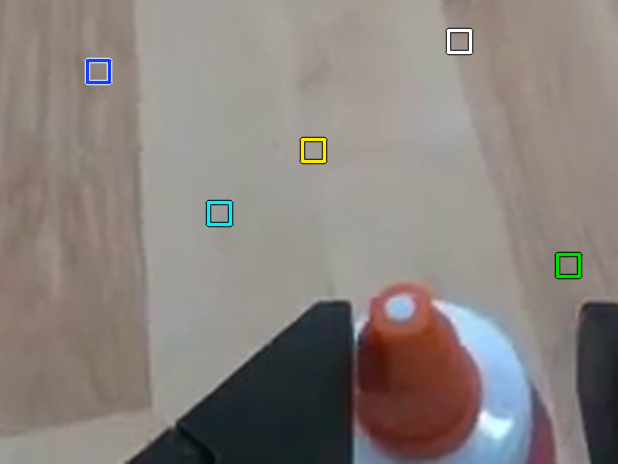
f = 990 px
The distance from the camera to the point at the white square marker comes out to 26.5 cm.
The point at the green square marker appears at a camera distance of 22.8 cm.
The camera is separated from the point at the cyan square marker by 25.0 cm.
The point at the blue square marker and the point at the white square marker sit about 10.2 cm from each other.
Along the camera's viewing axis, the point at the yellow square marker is 25.5 cm out.
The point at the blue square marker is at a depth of 28.0 cm.
